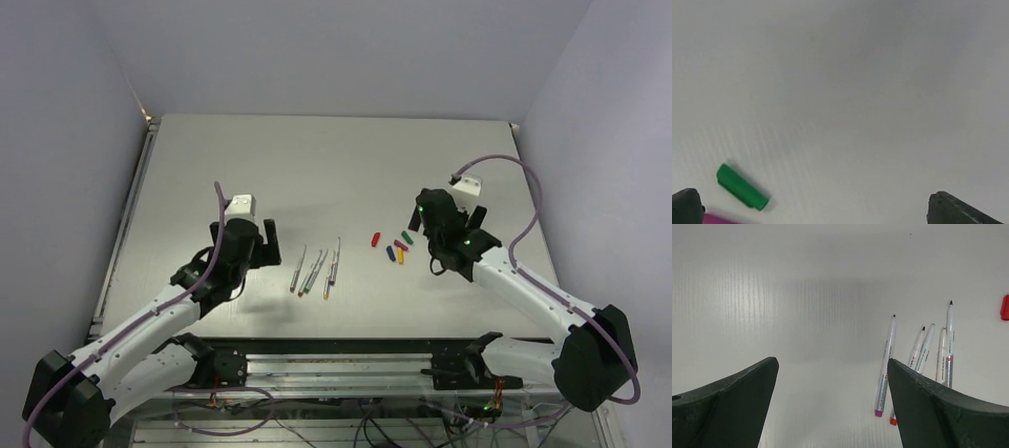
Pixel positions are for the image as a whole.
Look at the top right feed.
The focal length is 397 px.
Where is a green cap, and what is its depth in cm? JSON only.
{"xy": [740, 187], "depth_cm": 27.6}
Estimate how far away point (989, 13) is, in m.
0.299
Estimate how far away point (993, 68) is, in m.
0.293
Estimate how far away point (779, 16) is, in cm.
30.3
